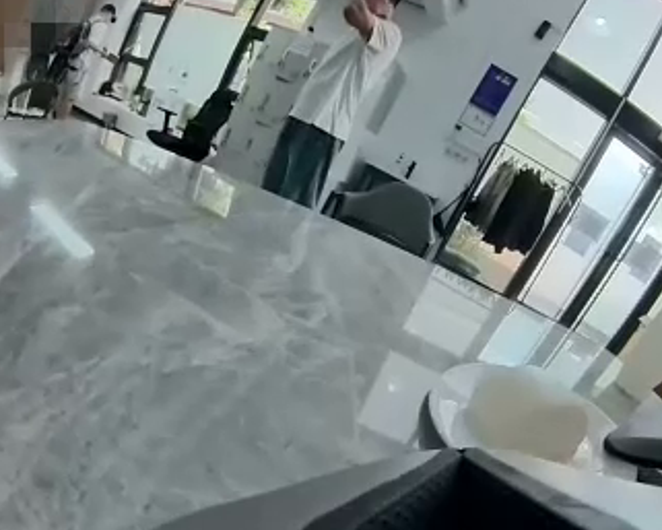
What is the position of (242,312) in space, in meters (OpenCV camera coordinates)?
(-0.064, 0.033, 0.235)

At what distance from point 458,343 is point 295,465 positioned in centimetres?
22.9

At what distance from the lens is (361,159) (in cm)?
282.7

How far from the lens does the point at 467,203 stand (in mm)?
2863

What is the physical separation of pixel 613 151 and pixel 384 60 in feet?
9.39

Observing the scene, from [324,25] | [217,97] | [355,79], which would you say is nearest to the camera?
[355,79]

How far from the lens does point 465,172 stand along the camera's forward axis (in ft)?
9.26

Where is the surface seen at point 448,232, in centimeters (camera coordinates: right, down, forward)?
(114.3, -35.2, 298.6)

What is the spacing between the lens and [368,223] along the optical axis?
5.224 feet

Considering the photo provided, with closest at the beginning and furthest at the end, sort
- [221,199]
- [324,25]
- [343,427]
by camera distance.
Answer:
[343,427] < [221,199] < [324,25]

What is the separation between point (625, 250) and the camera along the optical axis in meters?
2.49

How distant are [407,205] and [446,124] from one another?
178.3 cm

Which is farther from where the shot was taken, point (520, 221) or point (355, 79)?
point (520, 221)

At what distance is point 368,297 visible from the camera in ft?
1.08

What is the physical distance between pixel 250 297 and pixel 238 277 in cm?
3.0

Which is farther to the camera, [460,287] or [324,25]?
[324,25]

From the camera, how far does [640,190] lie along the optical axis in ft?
7.59

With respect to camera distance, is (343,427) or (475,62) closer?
(343,427)

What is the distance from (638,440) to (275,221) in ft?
1.49

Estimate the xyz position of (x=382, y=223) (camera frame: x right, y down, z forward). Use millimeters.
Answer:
(246, -207, 1560)

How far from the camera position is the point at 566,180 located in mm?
2606

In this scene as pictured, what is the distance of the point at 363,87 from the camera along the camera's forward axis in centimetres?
150.0

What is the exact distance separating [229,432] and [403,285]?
0.30 meters
